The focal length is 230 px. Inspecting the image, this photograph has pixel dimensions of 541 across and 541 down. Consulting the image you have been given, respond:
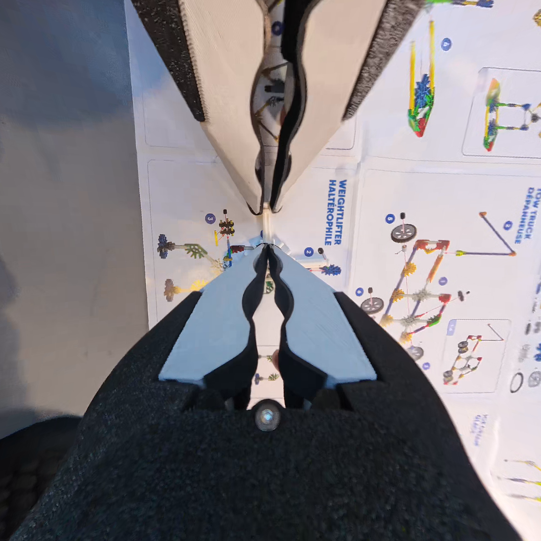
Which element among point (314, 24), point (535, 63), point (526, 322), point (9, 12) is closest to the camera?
point (314, 24)

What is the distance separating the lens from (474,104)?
148mm

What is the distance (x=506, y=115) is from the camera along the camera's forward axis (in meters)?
0.150

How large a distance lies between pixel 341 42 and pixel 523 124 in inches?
6.46

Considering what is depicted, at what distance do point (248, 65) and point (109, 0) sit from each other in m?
0.123

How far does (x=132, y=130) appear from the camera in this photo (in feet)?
0.459

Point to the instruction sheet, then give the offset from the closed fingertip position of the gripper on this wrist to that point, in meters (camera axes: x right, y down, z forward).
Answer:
(380, 190), offset (0.076, -0.041, 0.004)

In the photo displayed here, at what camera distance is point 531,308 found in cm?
17.9

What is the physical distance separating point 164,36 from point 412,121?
0.491 feet

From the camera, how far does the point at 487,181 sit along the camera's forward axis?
6.24 inches

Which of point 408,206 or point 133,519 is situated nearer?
point 133,519

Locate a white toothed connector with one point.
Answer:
[280,245]

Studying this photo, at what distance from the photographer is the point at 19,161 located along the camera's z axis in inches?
5.48

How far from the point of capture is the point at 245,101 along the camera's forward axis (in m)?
0.088

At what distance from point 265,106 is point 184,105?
50mm

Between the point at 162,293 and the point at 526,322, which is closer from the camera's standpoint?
the point at 162,293

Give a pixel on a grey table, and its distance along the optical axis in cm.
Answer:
(73, 205), 14.6 cm

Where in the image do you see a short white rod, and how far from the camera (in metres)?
[266, 223], 0.154 metres

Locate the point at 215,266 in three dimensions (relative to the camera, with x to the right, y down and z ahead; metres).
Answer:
(-0.039, -0.003, 0.160)

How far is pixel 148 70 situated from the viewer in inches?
5.28

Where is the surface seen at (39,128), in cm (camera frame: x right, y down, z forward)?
(-13.9, -8.5, 13.7)
